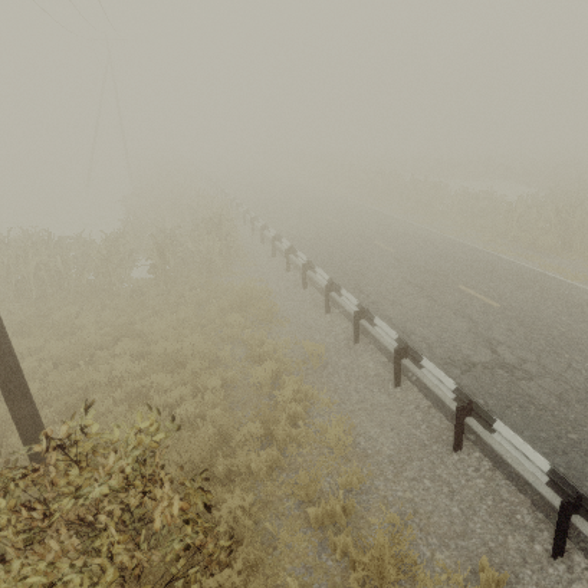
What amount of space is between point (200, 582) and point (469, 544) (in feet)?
10.9

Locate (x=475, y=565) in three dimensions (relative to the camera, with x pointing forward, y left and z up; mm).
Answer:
(5649, -2217, -3270)

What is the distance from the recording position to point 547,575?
544cm

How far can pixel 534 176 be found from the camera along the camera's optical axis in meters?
34.8

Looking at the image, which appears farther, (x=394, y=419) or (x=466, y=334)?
(x=466, y=334)

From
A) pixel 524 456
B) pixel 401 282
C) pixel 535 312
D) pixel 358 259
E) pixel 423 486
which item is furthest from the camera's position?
pixel 358 259

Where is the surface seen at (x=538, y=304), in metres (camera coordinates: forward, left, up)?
(12.11, -6.69, -0.24)

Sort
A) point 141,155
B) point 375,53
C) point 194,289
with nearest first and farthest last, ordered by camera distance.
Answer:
point 194,289 → point 141,155 → point 375,53

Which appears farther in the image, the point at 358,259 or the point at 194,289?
the point at 358,259

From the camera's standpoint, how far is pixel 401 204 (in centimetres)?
2779

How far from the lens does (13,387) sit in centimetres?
586

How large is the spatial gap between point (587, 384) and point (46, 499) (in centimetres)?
880

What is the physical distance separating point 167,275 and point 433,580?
11528mm

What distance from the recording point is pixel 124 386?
377 inches

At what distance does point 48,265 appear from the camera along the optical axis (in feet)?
48.9

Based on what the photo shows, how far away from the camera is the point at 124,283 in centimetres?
1702

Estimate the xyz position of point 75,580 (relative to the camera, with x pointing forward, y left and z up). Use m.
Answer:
(3.94, 1.71, -2.24)

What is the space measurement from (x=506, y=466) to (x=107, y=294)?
11967mm

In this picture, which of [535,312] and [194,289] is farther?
[194,289]
